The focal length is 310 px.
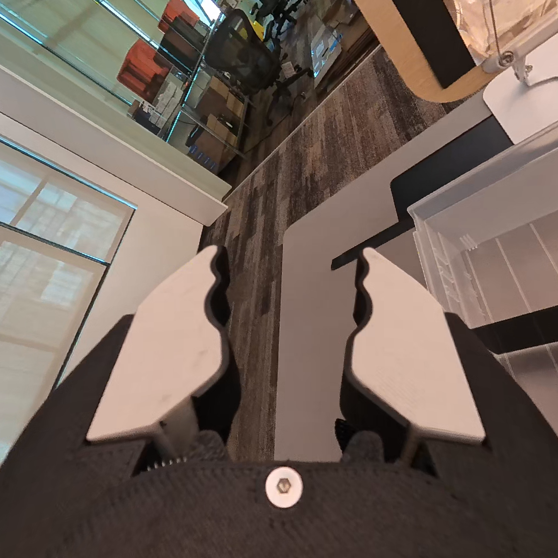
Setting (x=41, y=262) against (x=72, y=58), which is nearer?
(x=41, y=262)

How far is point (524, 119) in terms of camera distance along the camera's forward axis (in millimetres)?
372

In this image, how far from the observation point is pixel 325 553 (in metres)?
0.044

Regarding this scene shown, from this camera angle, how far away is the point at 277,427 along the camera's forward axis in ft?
1.615

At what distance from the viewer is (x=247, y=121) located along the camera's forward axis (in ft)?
13.805

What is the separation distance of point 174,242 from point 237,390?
3.368m

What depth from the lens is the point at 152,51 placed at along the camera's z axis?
335.6 centimetres

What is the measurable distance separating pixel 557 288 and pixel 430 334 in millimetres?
305

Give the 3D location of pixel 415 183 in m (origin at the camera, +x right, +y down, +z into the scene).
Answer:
(0.215, -0.151, 0.474)

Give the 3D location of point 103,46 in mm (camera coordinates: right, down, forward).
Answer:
(-2113, -2830, 3796)

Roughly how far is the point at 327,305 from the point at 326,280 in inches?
1.90

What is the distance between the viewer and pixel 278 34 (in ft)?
15.902

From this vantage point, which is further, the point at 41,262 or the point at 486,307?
the point at 41,262

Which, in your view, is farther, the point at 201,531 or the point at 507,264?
the point at 507,264

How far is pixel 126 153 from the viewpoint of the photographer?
288.9cm

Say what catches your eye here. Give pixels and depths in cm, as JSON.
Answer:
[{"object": "desk", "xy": [308, 321], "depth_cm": 53.8}]

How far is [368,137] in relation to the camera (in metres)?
1.894

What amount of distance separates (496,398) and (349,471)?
0.125 ft
